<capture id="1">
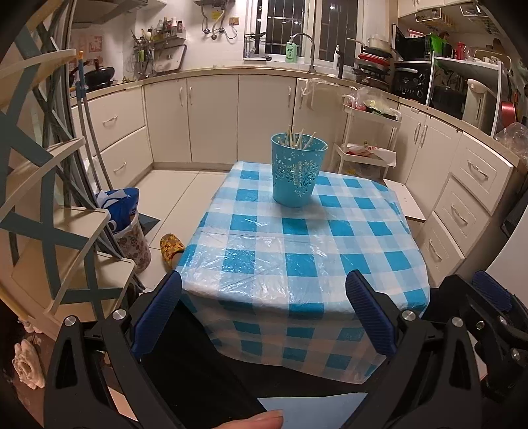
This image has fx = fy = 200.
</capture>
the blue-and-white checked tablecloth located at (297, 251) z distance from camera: 15.6 inches
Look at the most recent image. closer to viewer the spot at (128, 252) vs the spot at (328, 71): The spot at (128, 252)
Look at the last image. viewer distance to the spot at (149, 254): 32.9 inches
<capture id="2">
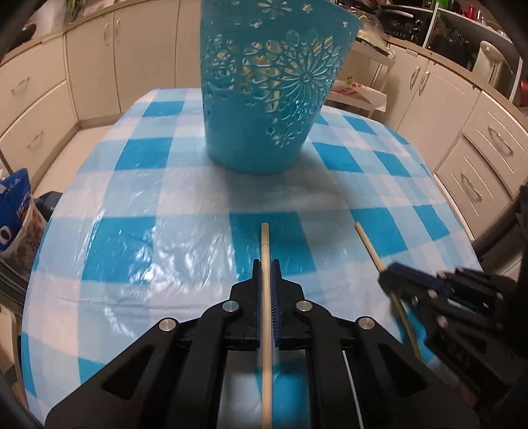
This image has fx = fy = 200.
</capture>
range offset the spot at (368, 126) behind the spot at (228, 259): 8.3 inches
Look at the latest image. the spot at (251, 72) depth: 4.3 inches
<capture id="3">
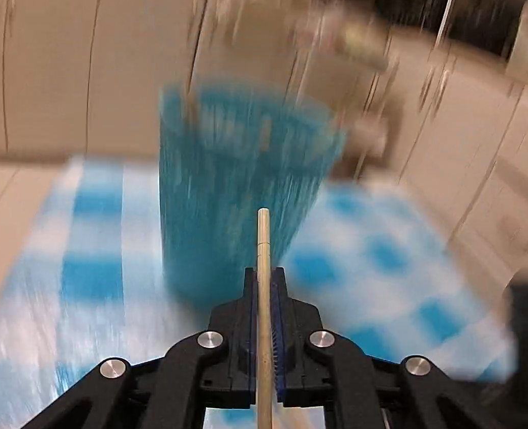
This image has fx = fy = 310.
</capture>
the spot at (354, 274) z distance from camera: 13.7 inches
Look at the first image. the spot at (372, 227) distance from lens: 18.3 inches
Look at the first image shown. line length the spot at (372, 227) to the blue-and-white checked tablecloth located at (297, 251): 9.0 inches
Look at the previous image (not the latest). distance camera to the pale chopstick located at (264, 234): 5.8 inches
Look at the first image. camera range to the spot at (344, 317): 11.7 inches
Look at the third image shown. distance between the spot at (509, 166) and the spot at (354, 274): 27.3 inches
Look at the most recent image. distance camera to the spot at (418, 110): 39.3 inches
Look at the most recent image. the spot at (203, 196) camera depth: 7.9 inches
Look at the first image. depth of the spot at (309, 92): 41.3 inches
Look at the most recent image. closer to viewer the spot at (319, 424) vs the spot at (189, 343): The spot at (189, 343)
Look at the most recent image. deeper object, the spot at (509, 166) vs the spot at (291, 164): The spot at (509, 166)
